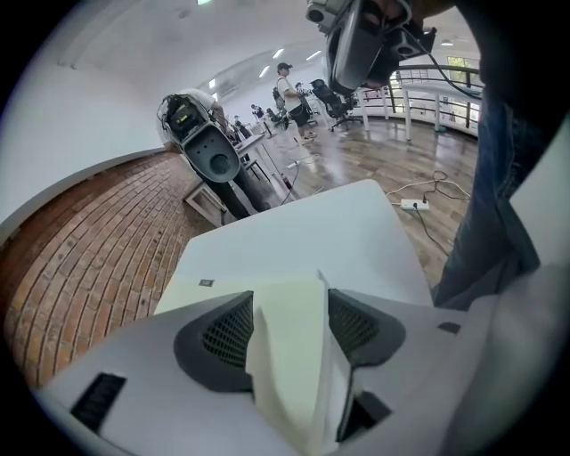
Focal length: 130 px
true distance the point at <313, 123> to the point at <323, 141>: 181 cm
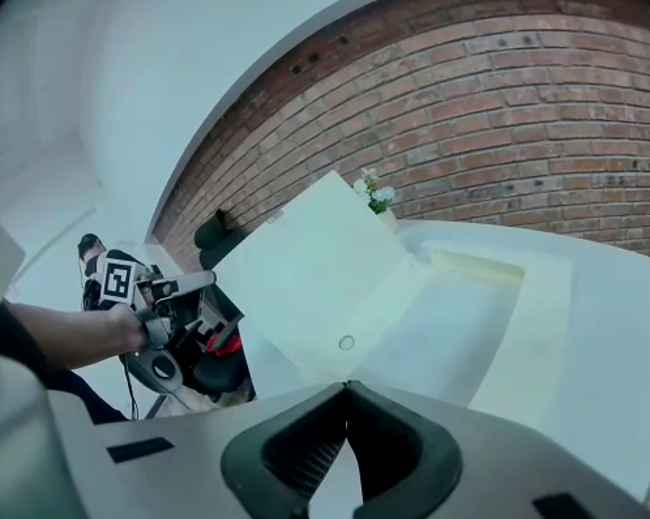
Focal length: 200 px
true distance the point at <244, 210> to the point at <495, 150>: 119 cm
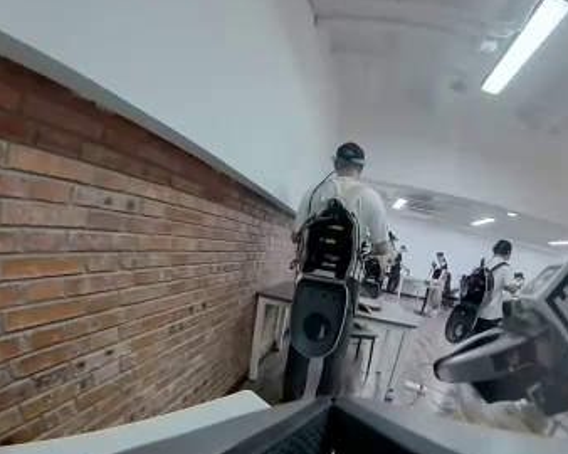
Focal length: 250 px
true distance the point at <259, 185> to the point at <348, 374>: 197 cm
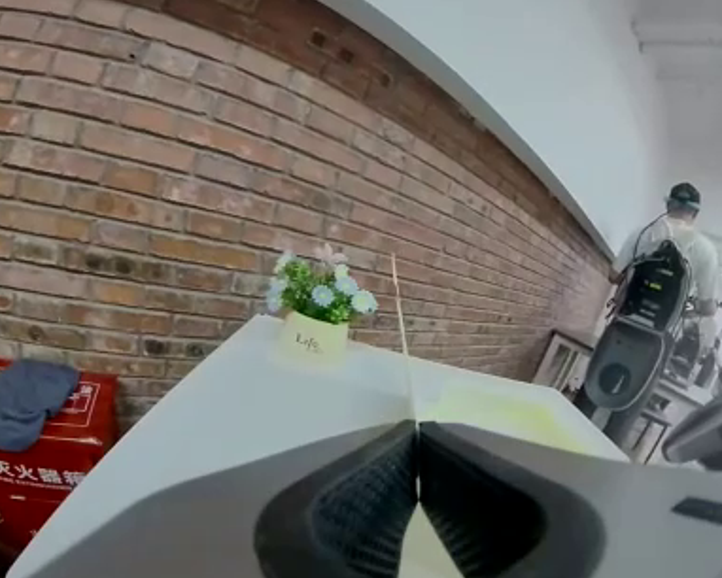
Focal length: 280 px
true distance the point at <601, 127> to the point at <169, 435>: 179 cm
